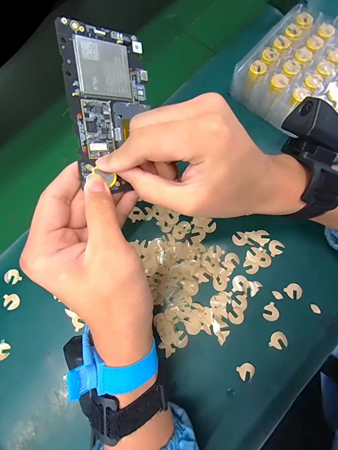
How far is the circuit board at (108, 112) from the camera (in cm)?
19.0
